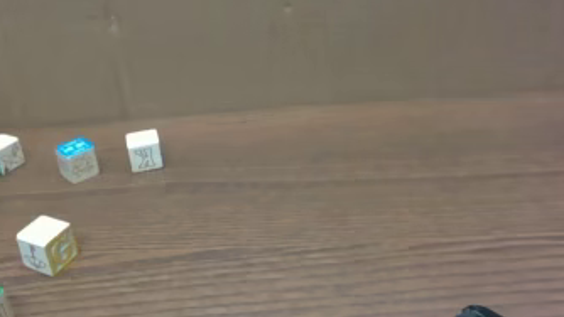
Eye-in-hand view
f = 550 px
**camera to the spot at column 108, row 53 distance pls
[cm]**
~59.6 cm

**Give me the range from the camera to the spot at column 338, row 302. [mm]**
~361 mm

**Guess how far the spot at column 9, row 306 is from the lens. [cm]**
~33.6 cm

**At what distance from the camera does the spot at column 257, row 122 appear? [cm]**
~60.6 cm

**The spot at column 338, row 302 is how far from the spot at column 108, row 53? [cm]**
~39.0 cm

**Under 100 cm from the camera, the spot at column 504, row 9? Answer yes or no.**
yes

